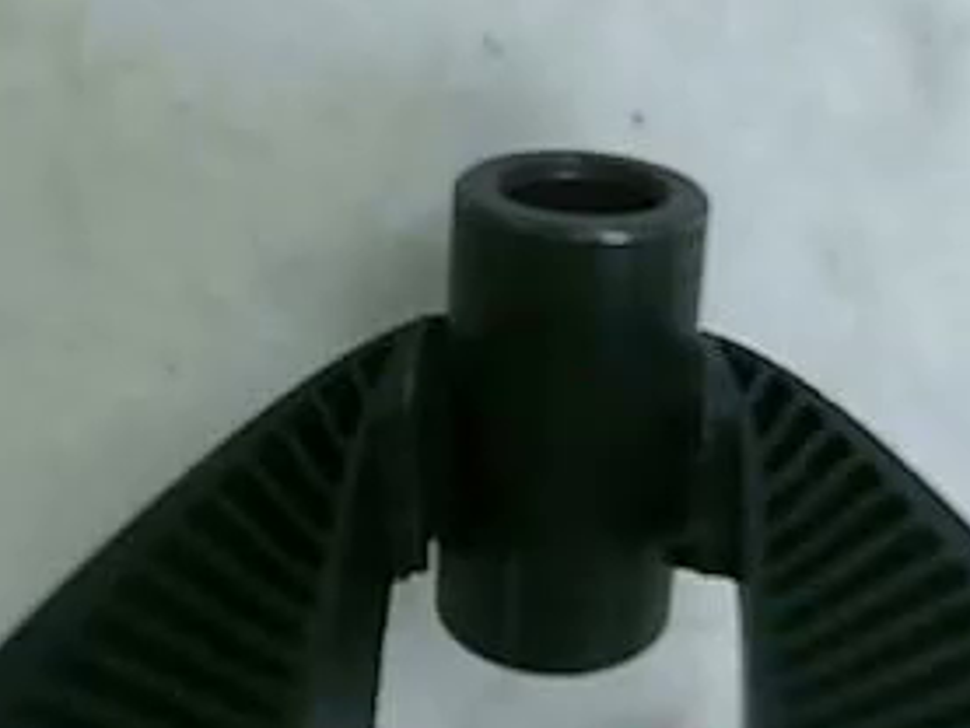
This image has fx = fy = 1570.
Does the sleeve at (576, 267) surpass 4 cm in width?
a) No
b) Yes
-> a) No
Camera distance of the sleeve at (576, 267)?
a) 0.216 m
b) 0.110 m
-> b) 0.110 m
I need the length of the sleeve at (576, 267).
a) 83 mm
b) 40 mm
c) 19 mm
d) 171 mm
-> b) 40 mm
